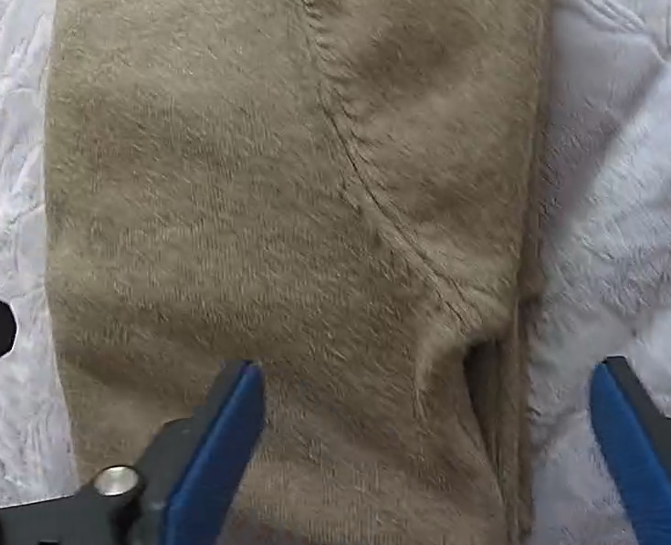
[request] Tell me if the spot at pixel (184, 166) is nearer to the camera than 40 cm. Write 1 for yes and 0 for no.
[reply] 1
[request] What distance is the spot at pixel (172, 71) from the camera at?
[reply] 18.7 cm
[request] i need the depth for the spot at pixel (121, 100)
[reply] 19.4 cm
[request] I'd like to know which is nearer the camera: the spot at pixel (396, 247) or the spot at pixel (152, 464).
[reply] the spot at pixel (152, 464)
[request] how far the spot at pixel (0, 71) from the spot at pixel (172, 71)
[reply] 22.2 cm
